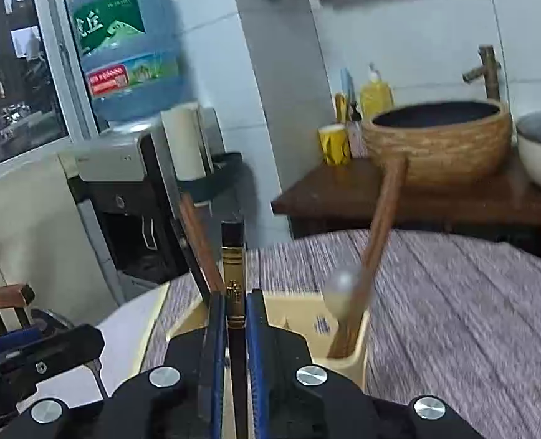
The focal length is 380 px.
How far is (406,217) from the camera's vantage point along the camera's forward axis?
2.521 ft

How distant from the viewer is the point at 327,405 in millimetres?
72

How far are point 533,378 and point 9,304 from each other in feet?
3.12

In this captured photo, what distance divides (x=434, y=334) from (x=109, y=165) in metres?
0.81

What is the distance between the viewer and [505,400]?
0.30m

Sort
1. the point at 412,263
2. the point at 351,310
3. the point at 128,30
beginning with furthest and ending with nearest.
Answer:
the point at 128,30, the point at 412,263, the point at 351,310

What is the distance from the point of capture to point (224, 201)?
1.05 metres

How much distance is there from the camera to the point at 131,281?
109.4 cm

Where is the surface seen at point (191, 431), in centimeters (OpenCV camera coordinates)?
(-1.5, 4.3, 6.8)

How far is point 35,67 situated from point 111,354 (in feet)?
3.06

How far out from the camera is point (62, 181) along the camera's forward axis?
0.99 m

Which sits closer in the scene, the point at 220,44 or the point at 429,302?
the point at 429,302

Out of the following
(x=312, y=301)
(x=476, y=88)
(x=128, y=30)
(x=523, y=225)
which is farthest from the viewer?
(x=476, y=88)

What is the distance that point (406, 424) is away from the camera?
69 millimetres

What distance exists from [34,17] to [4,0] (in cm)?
12.0

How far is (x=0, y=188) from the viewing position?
2.712ft

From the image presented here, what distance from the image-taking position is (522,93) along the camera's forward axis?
889 millimetres

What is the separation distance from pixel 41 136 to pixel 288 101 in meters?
0.74

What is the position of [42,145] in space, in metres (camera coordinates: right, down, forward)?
(-0.670, -0.217, 0.975)

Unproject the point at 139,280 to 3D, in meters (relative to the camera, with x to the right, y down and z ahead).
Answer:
(-0.377, 0.181, 1.063)

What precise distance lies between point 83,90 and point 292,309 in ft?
3.46

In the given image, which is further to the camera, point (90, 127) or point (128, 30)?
point (90, 127)
